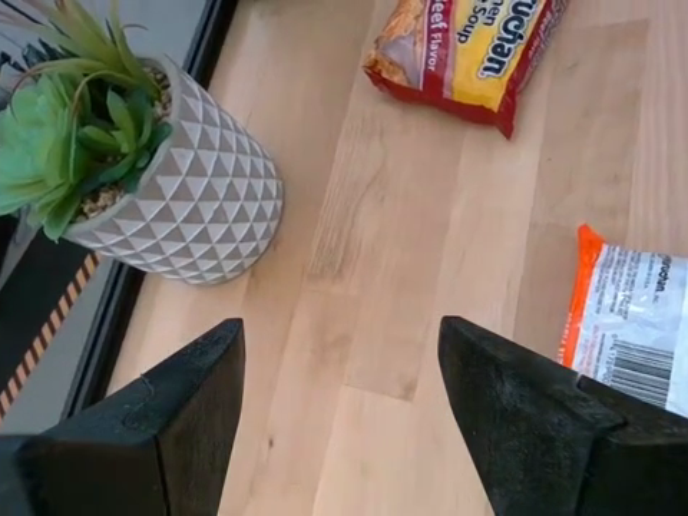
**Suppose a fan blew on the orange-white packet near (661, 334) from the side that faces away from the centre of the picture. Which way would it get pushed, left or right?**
left

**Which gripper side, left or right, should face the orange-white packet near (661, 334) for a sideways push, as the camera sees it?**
right

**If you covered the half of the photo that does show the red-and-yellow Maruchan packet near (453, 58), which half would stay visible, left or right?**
left

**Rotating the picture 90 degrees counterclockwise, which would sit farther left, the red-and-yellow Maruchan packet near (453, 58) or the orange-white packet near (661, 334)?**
the red-and-yellow Maruchan packet

